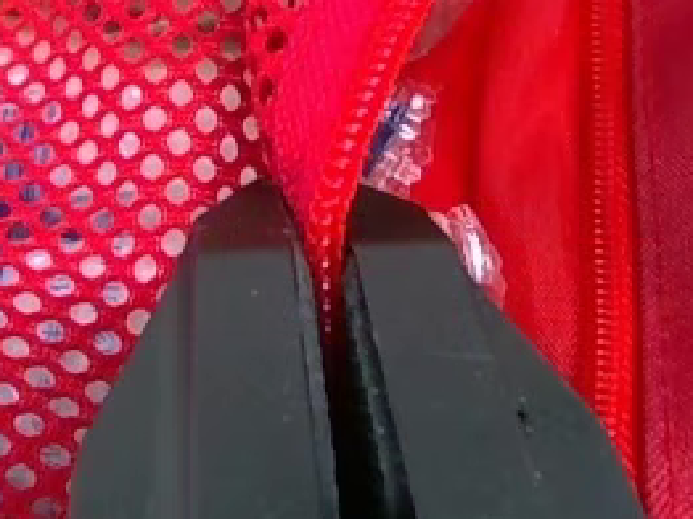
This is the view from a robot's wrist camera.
> What's the distance from my viewpoint to point (136,72)?
110 millimetres
> how far apart point (130,59) and point (136,72)
2 millimetres
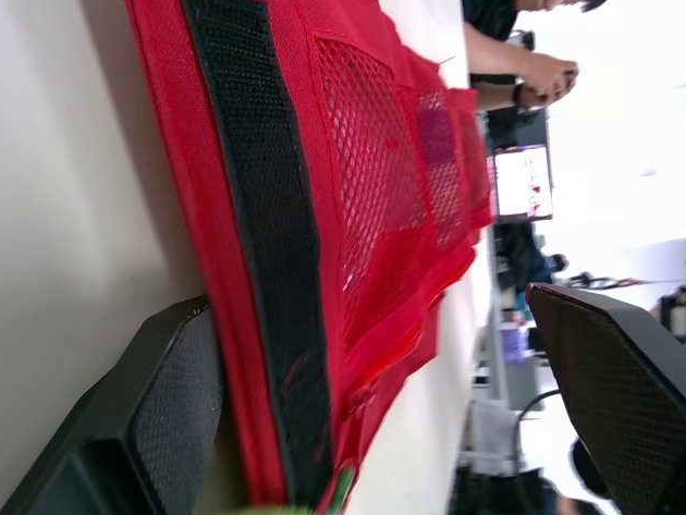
> What's the distance from my viewpoint to point (603,439)?
73 millimetres
> how far apart point (353,151) and point (121,124)
65 millimetres
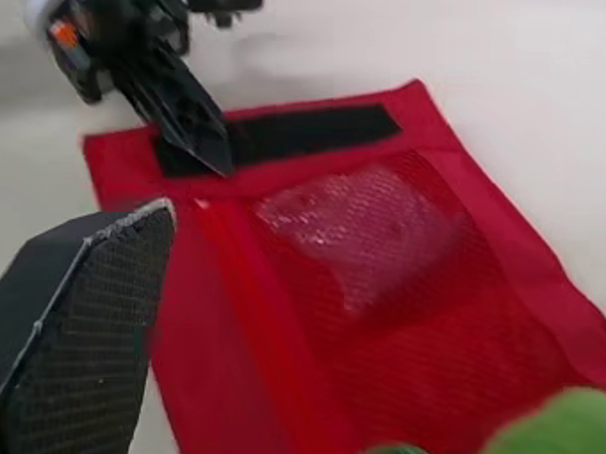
> What's the distance from my viewpoint to point (587,387)?
248 millimetres
> how far apart point (587,387) and point (466,91)
198 millimetres
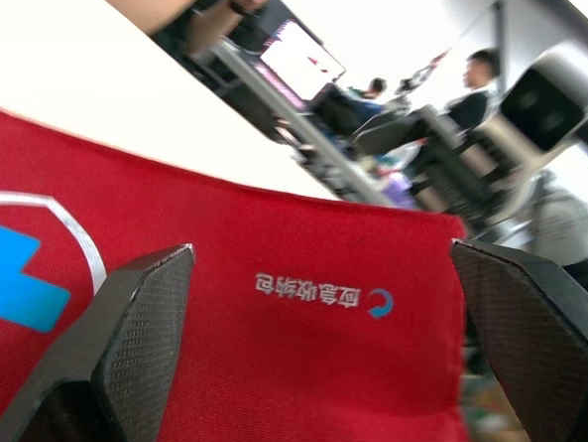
> What's the distance from my viewpoint to point (175,315)?
89 millimetres
> how far apart point (394,127) and point (456,184)
50 millimetres
